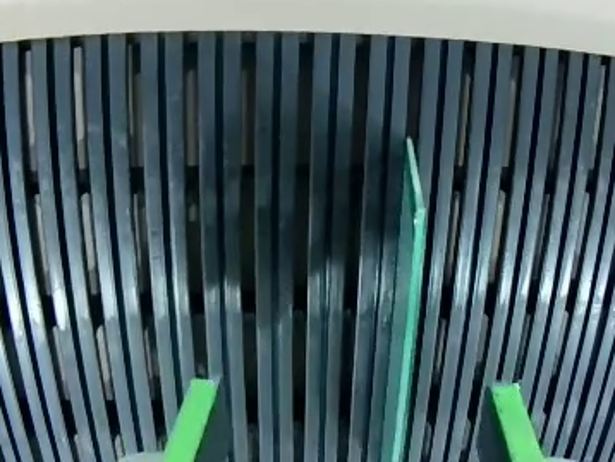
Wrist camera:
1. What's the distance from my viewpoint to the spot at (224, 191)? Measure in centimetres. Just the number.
17.4
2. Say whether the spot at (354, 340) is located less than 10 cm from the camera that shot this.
Nope
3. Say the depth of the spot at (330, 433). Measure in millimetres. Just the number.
207
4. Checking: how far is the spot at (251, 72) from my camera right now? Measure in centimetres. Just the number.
16.7
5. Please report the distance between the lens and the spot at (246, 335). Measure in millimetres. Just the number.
193
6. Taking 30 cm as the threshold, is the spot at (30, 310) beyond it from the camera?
Nope
